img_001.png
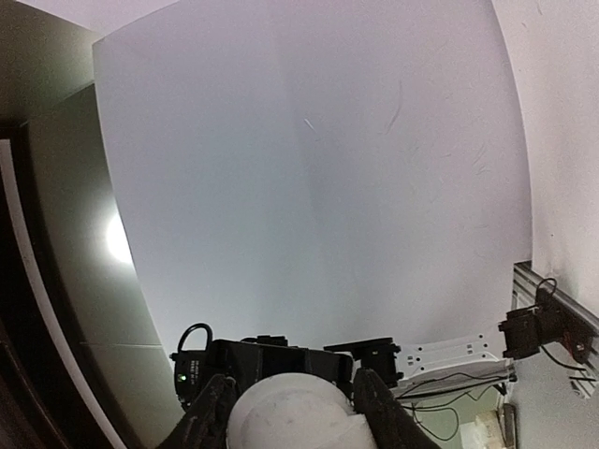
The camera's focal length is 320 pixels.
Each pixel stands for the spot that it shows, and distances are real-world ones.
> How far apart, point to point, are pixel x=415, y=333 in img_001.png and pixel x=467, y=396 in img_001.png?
306 mm.
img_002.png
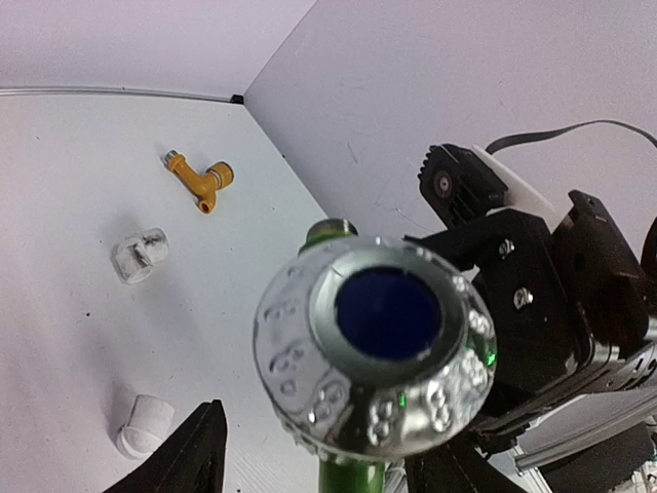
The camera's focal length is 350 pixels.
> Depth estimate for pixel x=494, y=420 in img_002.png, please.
99 mm.
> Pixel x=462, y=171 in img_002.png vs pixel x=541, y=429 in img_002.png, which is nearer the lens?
Pixel x=462, y=171 in img_002.png.
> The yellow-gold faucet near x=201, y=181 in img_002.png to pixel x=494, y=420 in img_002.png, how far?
456 mm.
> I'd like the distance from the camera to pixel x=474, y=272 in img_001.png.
641 mm.
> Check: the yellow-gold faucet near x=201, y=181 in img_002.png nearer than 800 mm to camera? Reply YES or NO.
YES.
